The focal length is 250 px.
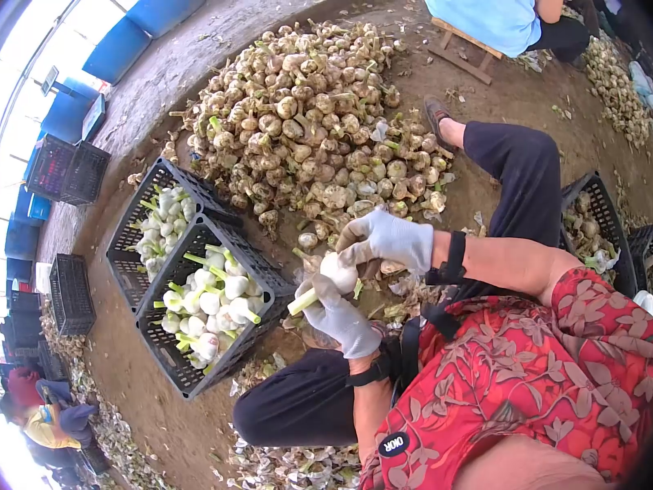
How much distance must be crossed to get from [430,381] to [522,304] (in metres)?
0.201

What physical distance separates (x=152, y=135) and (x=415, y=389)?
1.248 metres

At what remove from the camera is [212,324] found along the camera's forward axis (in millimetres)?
555

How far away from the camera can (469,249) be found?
10.93 inches

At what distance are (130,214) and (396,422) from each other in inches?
34.66

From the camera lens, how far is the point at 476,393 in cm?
19.8

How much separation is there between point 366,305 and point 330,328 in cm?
36.4

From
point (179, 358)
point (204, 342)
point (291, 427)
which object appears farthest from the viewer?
point (179, 358)

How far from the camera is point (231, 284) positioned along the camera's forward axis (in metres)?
0.539

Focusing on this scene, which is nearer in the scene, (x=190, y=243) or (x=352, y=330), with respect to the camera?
(x=352, y=330)

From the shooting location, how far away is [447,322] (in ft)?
1.201

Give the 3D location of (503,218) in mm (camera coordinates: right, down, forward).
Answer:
(301, -43, 349)

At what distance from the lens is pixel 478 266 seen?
0.899 feet

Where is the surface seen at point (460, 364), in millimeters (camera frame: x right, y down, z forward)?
(162, 144, 246)

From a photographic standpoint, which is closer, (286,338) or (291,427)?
(291,427)

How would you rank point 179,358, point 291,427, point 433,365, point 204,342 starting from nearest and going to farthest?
point 433,365, point 291,427, point 204,342, point 179,358

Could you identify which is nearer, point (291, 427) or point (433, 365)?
point (433, 365)

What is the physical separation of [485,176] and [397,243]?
55.9 cm

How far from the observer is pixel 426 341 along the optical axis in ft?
1.182

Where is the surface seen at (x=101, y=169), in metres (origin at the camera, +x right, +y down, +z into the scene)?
(-1.065, -0.354, 0.788)

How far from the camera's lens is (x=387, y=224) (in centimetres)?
31.4

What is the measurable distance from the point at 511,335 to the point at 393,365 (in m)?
0.202

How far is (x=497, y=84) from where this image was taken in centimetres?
61.2
